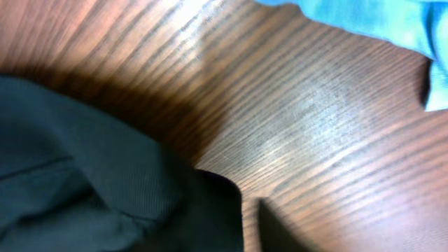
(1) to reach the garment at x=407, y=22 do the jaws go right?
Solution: yes
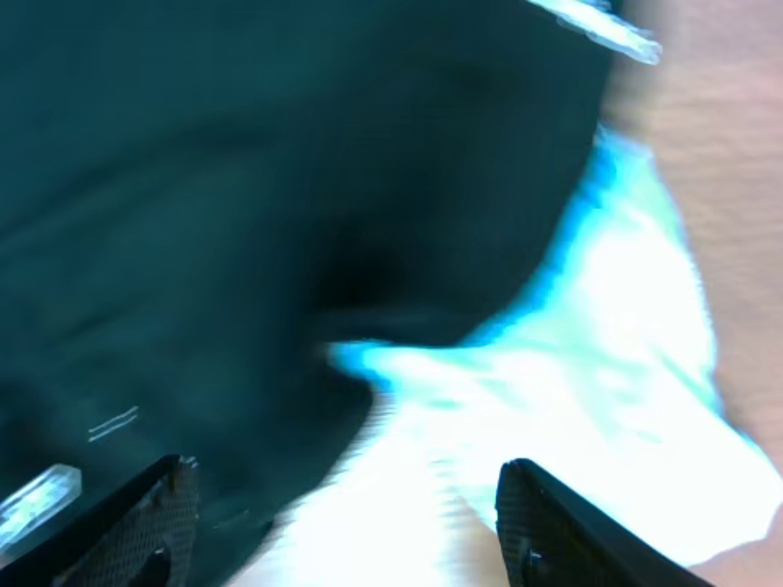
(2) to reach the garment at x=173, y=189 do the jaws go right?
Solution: no
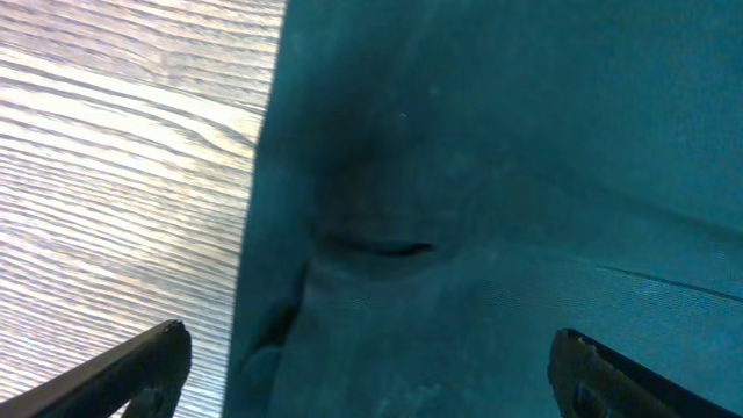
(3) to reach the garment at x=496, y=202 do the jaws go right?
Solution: yes
